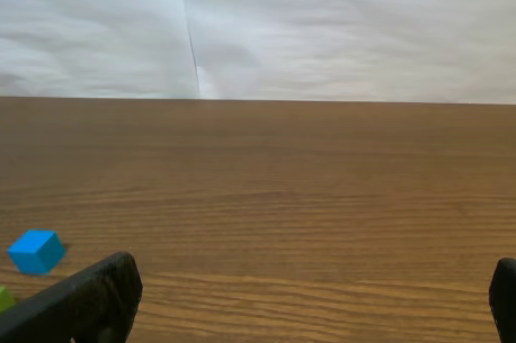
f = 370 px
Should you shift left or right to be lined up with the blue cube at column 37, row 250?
From what I can see, left.
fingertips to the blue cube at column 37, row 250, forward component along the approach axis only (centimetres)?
That'd be 16 cm.
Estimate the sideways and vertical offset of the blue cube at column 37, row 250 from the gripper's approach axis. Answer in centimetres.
Go 24 cm left and 14 cm down.
